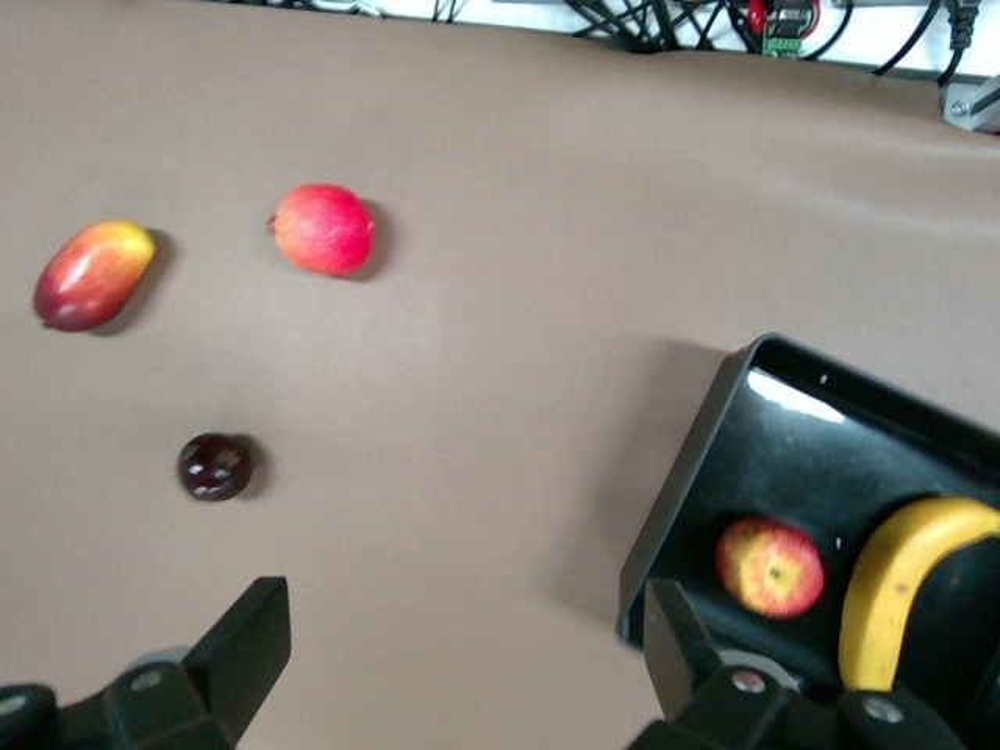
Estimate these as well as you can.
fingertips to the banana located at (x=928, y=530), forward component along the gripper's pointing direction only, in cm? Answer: roughly 28.6 cm
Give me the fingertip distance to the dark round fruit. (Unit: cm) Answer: roughly 42.0 cm
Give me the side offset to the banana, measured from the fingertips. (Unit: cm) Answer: right by 33.2 cm
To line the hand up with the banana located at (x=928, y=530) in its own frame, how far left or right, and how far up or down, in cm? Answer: right by 33.2 cm, then down by 7.6 cm
